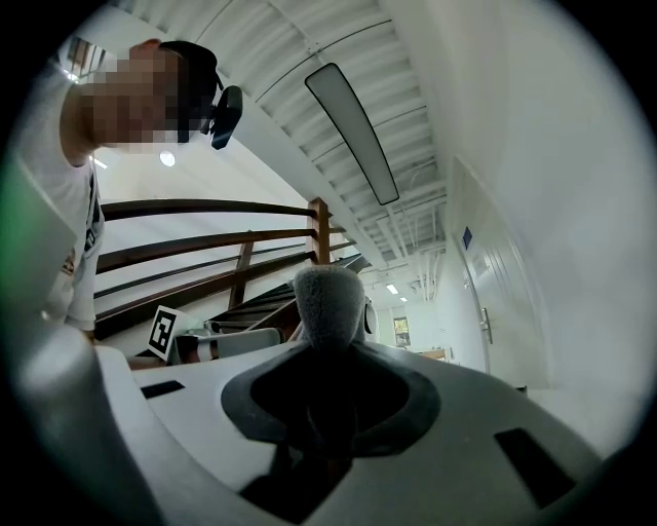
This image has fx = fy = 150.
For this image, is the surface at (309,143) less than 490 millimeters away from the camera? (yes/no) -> No.
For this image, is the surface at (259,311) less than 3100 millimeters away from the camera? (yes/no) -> Yes.
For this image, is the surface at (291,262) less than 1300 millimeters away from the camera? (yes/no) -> Yes.
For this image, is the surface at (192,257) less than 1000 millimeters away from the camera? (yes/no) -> No.
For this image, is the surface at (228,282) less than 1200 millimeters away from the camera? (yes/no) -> Yes.
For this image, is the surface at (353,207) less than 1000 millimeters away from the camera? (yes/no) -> No.
